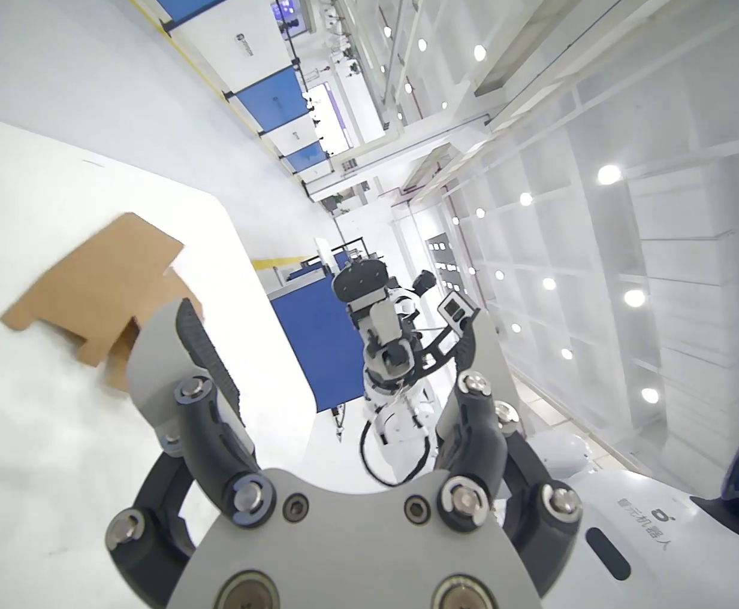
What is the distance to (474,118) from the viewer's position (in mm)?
5198

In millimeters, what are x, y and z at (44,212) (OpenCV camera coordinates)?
(-314, -90, 241)

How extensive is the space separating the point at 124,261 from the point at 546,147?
18.711ft

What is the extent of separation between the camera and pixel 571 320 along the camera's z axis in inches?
209.75

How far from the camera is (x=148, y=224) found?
0.378 metres

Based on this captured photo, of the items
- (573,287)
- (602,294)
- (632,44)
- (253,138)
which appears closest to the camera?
(632,44)

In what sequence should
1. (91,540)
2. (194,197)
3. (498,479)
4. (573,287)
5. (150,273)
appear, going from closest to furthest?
(498,479) < (91,540) < (150,273) < (194,197) < (573,287)

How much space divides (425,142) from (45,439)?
20.930ft

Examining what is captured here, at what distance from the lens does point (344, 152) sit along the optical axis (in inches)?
234.38

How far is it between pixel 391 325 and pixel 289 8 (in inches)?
267.01

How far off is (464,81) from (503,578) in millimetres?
6373

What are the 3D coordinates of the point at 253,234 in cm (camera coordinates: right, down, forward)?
(-116.0, -70.0, 280.1)

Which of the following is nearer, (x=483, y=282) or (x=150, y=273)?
(x=150, y=273)

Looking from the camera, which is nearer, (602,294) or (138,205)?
(138,205)

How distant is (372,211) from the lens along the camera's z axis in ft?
23.727

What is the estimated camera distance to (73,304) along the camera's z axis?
0.236 metres

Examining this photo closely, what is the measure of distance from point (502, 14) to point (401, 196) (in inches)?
154.40

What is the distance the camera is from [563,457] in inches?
20.69

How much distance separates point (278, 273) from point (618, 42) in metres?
4.588

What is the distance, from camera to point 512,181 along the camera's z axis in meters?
5.438

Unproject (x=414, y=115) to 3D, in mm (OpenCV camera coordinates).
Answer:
(1024, -4307, 6512)

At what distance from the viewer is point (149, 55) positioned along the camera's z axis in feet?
6.494

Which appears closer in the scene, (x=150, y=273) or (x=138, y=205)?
(x=150, y=273)
